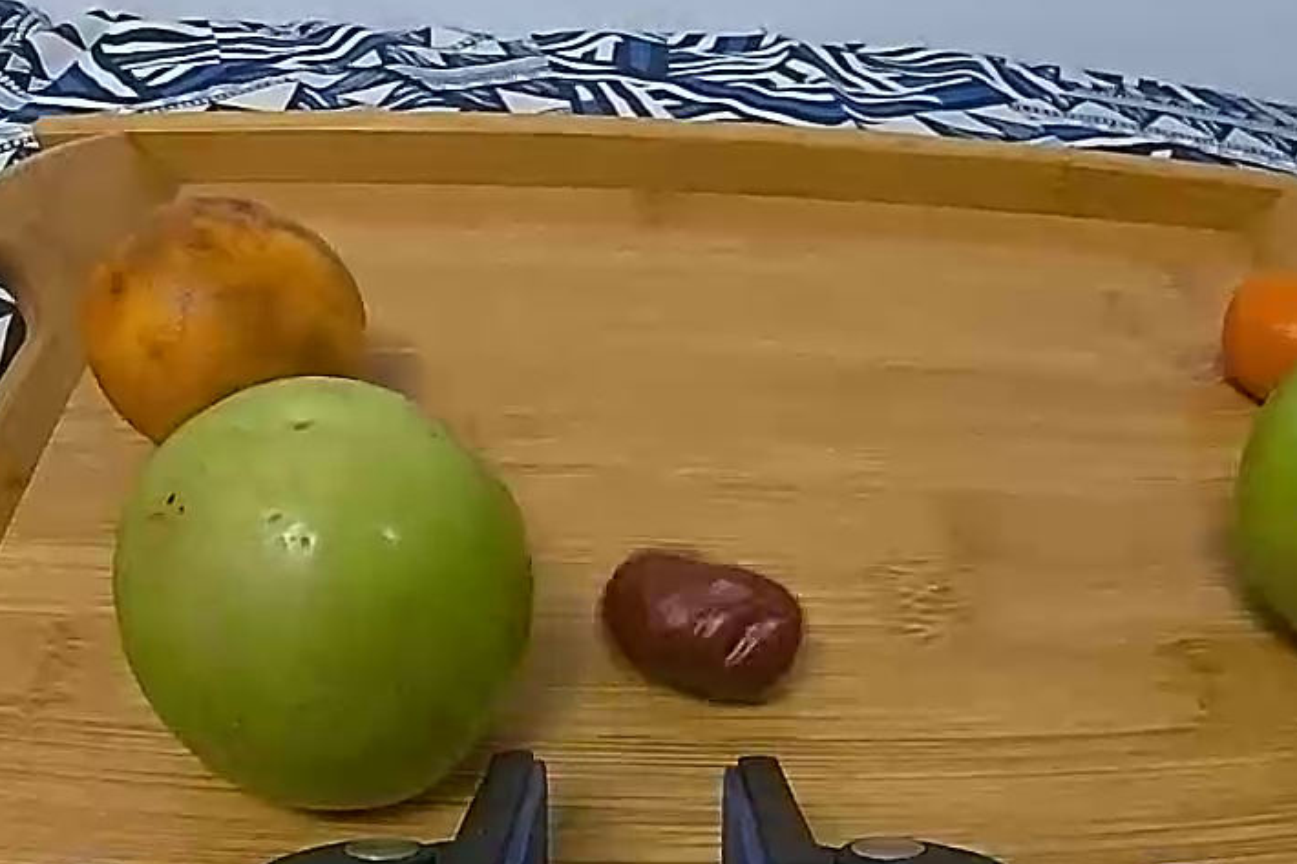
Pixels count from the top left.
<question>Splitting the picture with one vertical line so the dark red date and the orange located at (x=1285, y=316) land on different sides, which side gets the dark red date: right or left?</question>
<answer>Left.</answer>
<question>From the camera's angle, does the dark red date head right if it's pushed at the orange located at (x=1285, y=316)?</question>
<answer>Yes.</answer>
